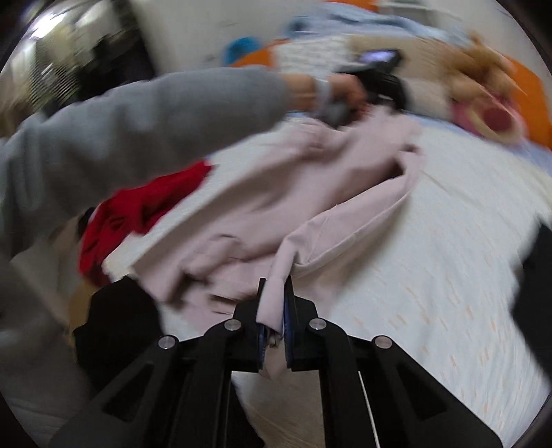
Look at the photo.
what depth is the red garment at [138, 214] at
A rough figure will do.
475 millimetres.
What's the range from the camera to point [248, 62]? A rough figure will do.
1040 millimetres.
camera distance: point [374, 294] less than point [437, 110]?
Yes.
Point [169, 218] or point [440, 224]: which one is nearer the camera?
Point [440, 224].
